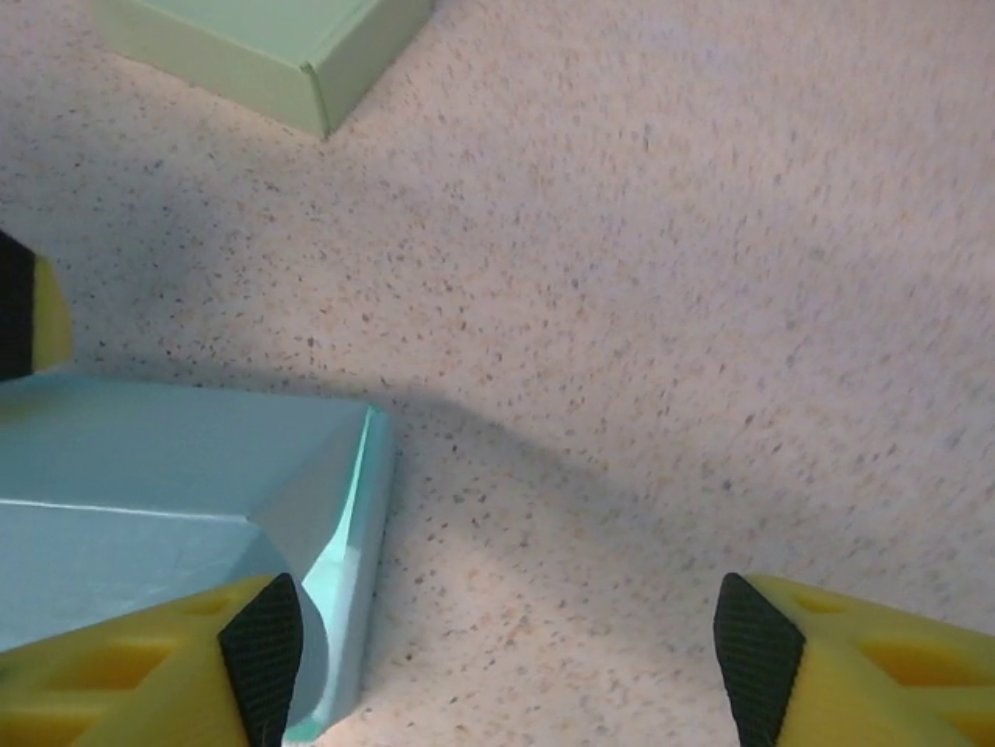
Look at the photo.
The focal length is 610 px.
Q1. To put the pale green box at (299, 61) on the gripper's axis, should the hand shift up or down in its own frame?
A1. Move the gripper up.

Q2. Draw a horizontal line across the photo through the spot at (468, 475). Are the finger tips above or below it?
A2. The finger tips appear below the spot at (468, 475) in the photo.

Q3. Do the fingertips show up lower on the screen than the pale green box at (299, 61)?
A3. Yes.

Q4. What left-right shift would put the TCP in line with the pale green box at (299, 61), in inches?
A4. It's 4 inches to the left.

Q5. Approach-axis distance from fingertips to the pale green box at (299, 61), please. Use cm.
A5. About 25 centimetres along the axis.

